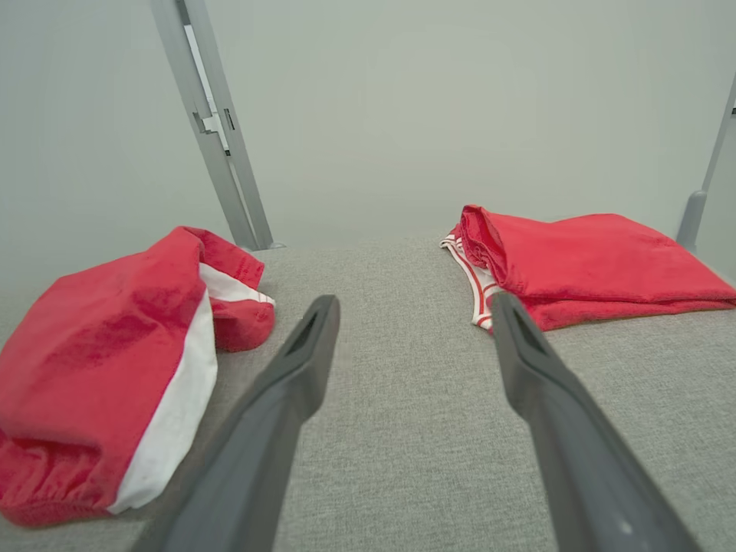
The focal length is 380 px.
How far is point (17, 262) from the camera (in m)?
0.75
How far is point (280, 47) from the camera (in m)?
0.62
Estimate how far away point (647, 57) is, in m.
0.69
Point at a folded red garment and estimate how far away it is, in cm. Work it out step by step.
Position in the image: (584, 264)
Edge pixels: (473, 265), (725, 282)
Span in pixels = √((725 - 473)² + (282 - 265)²) = 253 px
Actual span ≈ 21.0 cm
Distance = focal length × actual span / span in pixels = 380 × 21.0 / 253 = 31.5 cm
